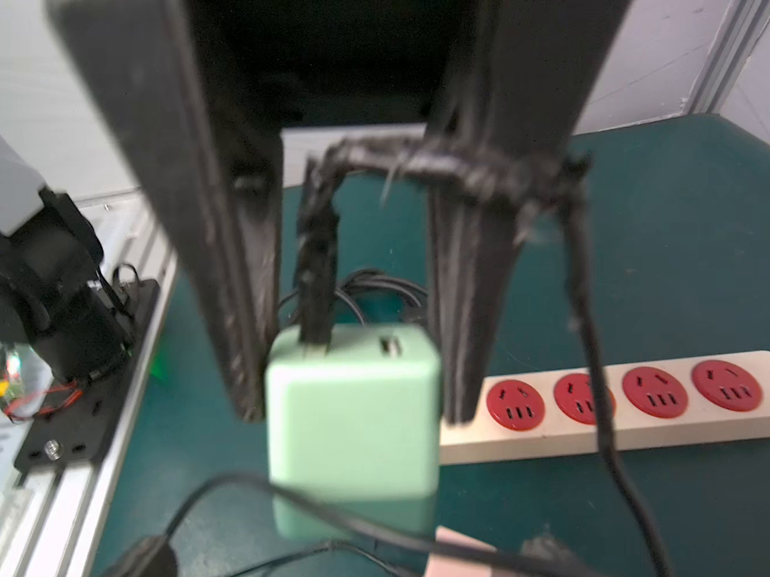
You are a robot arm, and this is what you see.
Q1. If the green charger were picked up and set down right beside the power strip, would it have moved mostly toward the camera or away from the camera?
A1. Away from the camera.

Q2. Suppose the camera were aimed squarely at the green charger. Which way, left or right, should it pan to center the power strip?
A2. Right.

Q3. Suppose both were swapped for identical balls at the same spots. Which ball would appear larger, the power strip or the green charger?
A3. The green charger.

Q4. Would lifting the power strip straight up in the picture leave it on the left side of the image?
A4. No.

